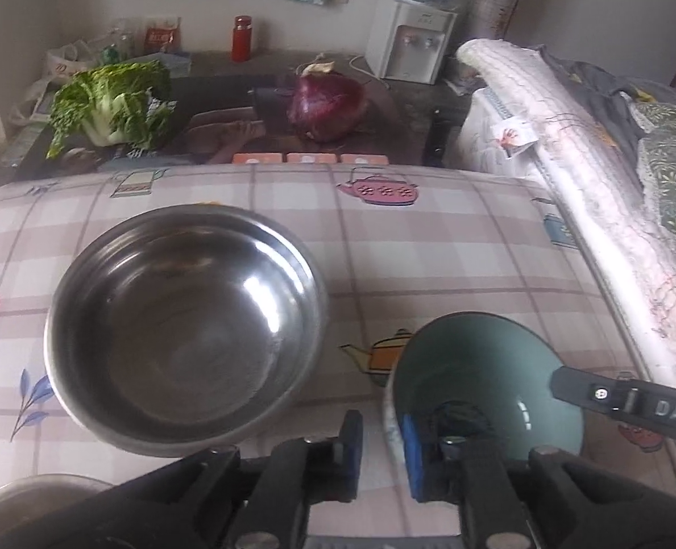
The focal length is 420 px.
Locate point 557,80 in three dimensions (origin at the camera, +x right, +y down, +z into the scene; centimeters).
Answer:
(31.4, -30.0, 52.5)

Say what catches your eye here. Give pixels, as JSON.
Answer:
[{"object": "green bowl", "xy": [485, 371]}]

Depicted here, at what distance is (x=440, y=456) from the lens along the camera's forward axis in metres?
0.10

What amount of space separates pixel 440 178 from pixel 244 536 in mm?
404

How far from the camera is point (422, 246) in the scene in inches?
13.46

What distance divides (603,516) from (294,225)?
306mm

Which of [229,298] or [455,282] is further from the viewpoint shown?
[455,282]

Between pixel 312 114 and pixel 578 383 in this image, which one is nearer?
pixel 578 383

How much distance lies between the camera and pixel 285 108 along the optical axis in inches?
21.95

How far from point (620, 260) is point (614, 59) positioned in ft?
6.79

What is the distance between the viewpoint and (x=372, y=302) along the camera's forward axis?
0.30 metres

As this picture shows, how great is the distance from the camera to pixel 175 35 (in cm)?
155.4

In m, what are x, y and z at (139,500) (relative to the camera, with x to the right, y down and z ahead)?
(-0.039, 0.041, 0.066)

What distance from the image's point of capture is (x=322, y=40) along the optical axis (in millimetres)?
1709

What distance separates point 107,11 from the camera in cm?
136.1

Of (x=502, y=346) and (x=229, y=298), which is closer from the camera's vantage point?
(x=502, y=346)

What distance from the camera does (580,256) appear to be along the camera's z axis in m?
0.38

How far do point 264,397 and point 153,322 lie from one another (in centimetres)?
9.6
